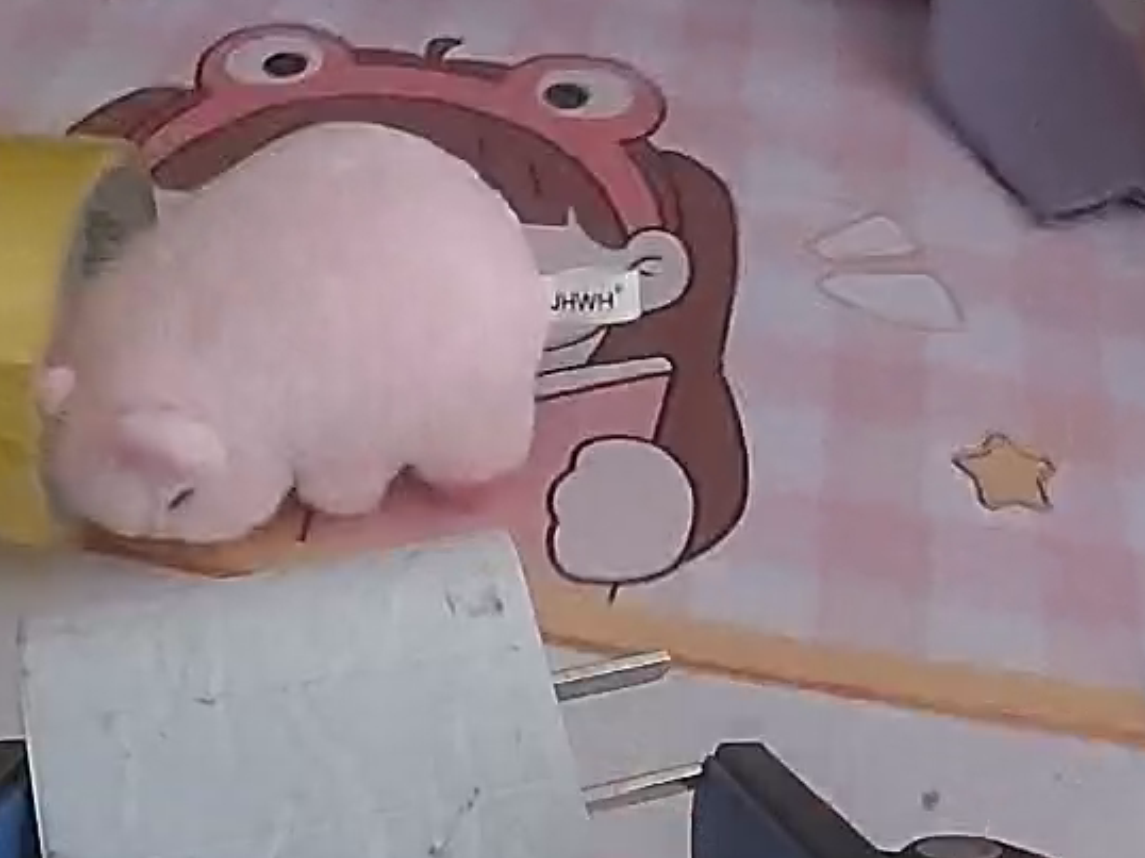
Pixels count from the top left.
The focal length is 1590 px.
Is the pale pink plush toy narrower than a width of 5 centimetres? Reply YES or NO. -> NO.
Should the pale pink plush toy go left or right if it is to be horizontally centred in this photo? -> right
